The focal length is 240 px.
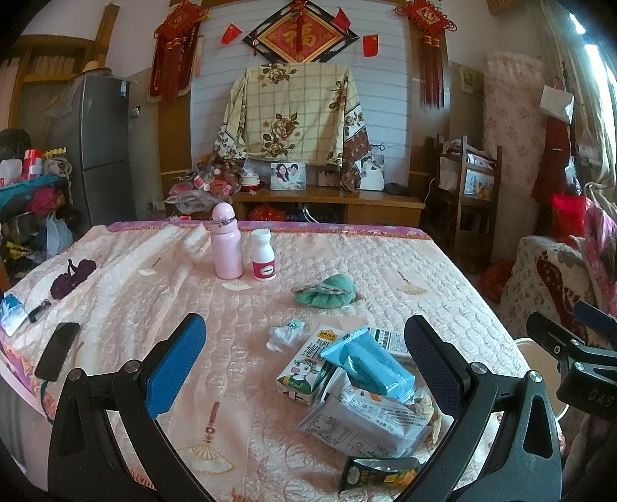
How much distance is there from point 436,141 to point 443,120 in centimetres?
22.8

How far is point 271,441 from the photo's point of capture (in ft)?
0.665

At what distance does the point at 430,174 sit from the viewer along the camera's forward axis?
160.8 cm

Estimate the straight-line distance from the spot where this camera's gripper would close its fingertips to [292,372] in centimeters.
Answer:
17.0

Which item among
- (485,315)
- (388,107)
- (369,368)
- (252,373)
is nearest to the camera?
(369,368)

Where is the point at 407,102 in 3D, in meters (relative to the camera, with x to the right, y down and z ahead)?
(0.787, -1.149, 1.432)

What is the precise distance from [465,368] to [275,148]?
5.585 feet

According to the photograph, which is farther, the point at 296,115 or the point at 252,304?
the point at 296,115

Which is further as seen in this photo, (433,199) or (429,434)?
(433,199)

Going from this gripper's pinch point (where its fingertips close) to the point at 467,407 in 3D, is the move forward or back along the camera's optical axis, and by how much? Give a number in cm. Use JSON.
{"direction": "back", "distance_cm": 8.5}

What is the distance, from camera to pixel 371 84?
1399mm

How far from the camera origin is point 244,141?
1.542 meters

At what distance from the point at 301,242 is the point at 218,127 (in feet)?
4.698

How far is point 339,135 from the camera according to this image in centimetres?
139.6

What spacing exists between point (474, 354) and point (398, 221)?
4.347 feet

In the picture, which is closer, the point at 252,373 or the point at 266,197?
the point at 252,373

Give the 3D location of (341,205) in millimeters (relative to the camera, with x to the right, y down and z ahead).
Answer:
(240, -310, 1534)

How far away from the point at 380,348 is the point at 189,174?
5.599 feet

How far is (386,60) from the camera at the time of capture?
1291mm

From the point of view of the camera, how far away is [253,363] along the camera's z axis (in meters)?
0.311

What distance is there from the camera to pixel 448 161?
1330mm

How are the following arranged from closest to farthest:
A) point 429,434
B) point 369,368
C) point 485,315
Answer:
1. point 429,434
2. point 369,368
3. point 485,315

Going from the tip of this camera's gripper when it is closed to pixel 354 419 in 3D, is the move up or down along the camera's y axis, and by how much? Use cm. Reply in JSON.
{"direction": "down", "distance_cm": 12.6}

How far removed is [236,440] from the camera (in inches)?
7.88

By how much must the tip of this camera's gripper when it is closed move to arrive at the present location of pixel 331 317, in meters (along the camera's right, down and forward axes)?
(0.048, 0.079, 0.278)

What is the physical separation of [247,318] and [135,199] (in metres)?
2.185

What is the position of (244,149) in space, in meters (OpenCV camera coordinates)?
(-0.443, -0.753, 1.585)
